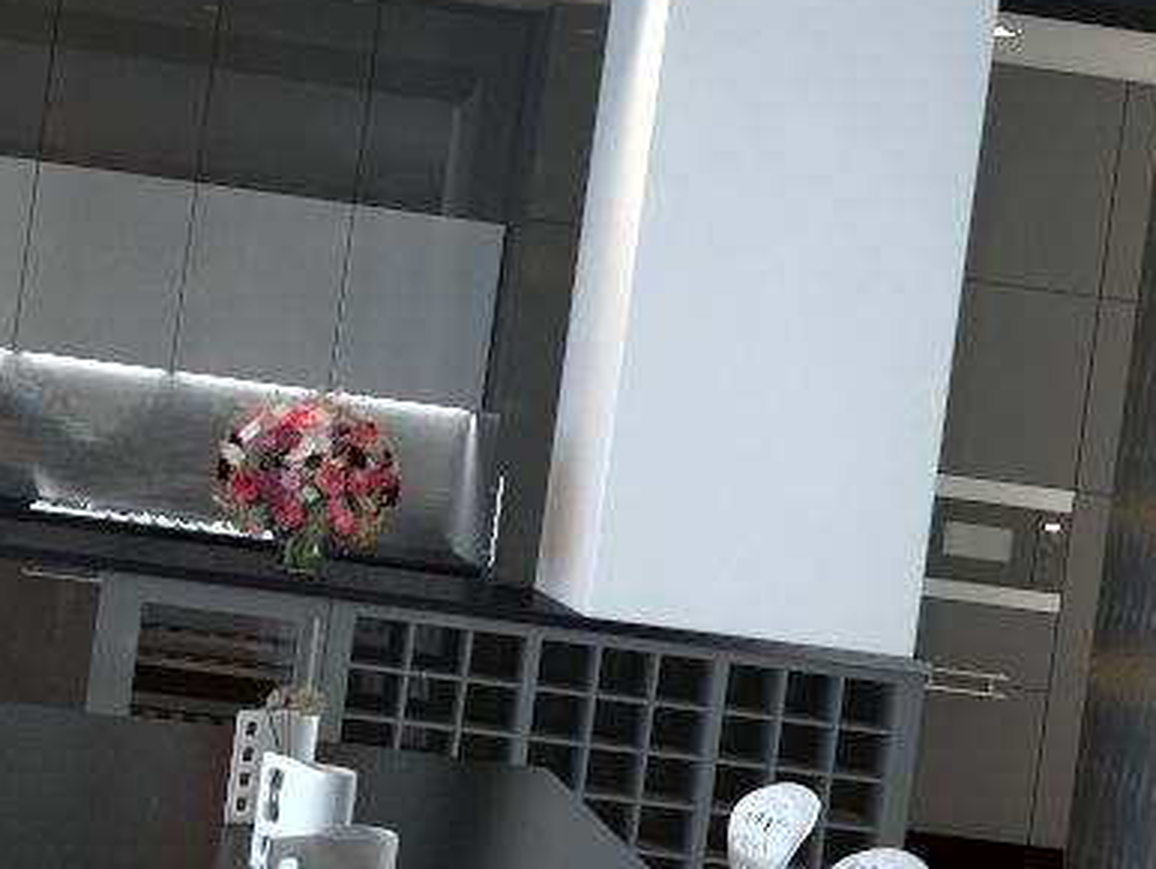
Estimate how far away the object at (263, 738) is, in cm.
444.4
